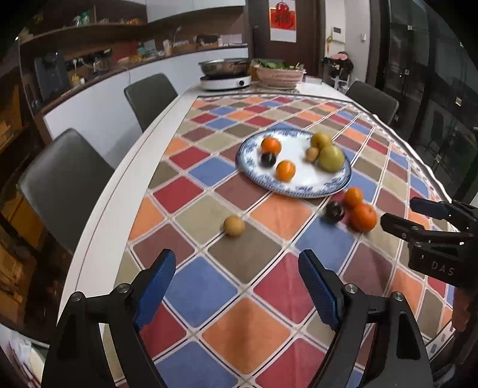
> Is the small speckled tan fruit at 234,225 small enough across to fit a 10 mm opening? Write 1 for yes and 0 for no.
0
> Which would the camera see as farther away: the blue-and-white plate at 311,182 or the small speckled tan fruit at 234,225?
The blue-and-white plate.
